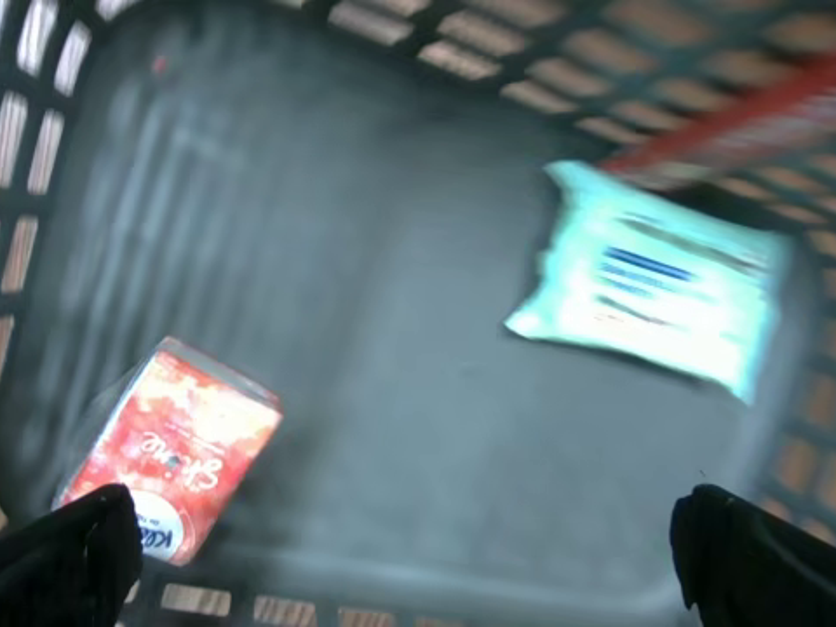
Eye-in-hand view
**Where would you grab the red carton near x=194, y=418, its right or left side, to pull it out toward the nearest side edge of the image?**
Left

**Is the red carton near x=194, y=418 less or more of a hazard to an arm working on the left side of the view than to one on the right?**
More

